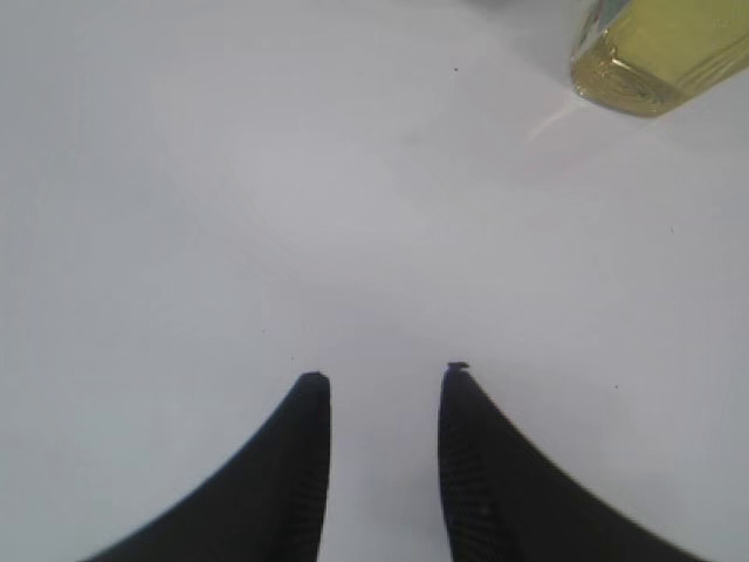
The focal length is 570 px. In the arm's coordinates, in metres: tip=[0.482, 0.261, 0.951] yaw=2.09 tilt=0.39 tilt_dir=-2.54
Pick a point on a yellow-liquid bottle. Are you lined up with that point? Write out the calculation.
Yellow-liquid bottle: at (646, 55)
Going straight down, the gripper lands at: (392, 327)
Gap right in the picture ≈ 0.111 m
Gap up in the picture ≈ 0.126 m
Picture right, in the arm's axes = (cos(yaw), sin(yaw)) = (cos(2.09), sin(2.09)) = (-0.496, 0.868)
Picture up, in the arm's axes = (-sin(yaw), cos(yaw)) = (-0.868, -0.496)
Move = gap right · picture right + gap up · picture up = 0.111 · (-0.496, 0.868) + 0.126 · (-0.868, -0.496) = (-0.164, 0.034) m
New position = tip + move = (0.482, 0.261) + (-0.164, 0.034) = (0.318, 0.295) m
Distance to move = √((-0.164)² + 0.034²) = 0.167 m
Lined up (within 0.02 m)? 0.167 ≥ 0.02, so no
